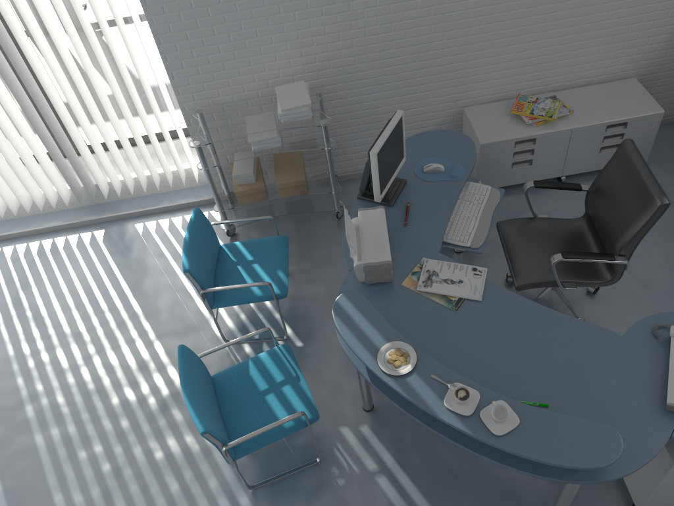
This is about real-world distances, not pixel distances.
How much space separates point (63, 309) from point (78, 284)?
212mm

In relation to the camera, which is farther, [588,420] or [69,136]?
[69,136]

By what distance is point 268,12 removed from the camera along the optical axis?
138 inches

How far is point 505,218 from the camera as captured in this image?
4.03 metres

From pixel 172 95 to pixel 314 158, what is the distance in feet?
4.05

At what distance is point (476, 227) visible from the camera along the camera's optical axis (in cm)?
305

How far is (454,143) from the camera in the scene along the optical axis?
344 cm

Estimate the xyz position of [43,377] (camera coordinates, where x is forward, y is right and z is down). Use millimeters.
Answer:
(3604, -1810, 766)

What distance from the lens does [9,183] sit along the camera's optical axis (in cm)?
423

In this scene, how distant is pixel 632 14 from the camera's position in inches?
150

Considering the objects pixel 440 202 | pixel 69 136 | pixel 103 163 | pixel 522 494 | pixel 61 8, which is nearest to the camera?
pixel 522 494

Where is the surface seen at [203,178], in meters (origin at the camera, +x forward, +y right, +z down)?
(4.60, -1.05, -0.59)

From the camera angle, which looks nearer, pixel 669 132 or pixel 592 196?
pixel 592 196

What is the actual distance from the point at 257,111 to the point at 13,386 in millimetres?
2275

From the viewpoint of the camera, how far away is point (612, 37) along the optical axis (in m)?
3.91

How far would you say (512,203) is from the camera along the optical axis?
4110 millimetres

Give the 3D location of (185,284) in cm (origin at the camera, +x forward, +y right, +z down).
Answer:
(397, -103, 22)

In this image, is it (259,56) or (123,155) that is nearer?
(259,56)

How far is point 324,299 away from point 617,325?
1740mm

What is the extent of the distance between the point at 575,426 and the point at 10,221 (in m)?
4.38

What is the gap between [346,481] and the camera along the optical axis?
9.70 ft

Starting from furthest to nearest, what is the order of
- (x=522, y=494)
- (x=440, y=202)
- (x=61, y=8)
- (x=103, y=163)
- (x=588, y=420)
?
(x=103, y=163) → (x=61, y=8) → (x=440, y=202) → (x=522, y=494) → (x=588, y=420)

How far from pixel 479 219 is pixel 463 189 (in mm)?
240
